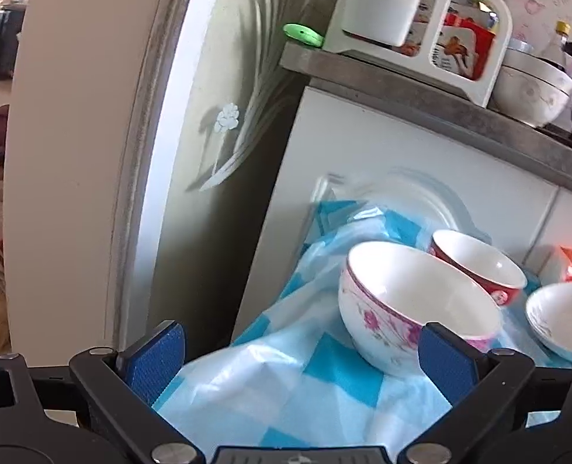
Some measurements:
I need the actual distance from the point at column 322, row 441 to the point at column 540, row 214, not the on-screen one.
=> 51.8 centimetres.
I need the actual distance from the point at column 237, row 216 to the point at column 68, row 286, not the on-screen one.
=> 36.3 centimetres.
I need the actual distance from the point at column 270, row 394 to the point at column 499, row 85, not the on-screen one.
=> 54.4 centimetres.
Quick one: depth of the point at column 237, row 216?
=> 85.5 centimetres.
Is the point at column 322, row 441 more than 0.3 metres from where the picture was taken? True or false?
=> False.
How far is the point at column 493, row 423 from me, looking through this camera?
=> 6.7 centimetres.
